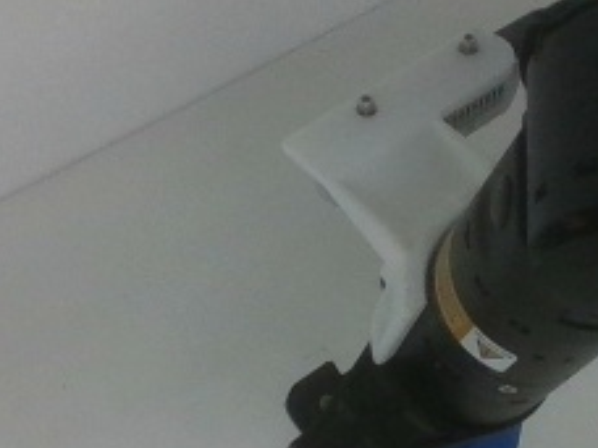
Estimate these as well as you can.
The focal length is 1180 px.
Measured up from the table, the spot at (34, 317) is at 0.0 cm.
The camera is 53.0 cm above the table.
